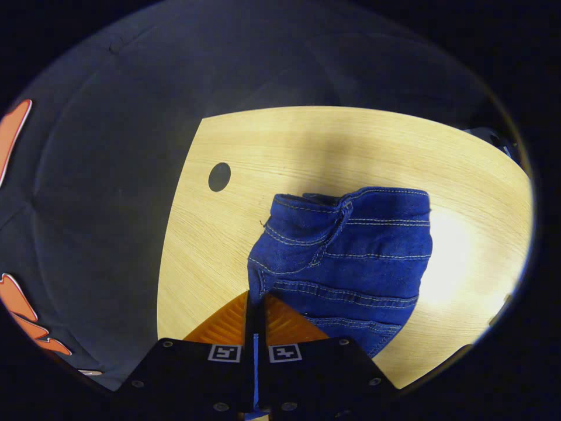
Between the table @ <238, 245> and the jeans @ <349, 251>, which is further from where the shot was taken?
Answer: the table
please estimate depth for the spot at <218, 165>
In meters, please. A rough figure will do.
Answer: 0.28 m
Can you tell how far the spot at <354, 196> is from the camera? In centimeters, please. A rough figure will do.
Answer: 16 cm
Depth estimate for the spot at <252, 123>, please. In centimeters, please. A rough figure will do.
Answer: 26 cm
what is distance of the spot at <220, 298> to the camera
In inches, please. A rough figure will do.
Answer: 9 in
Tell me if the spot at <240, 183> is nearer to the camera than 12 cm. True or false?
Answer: false
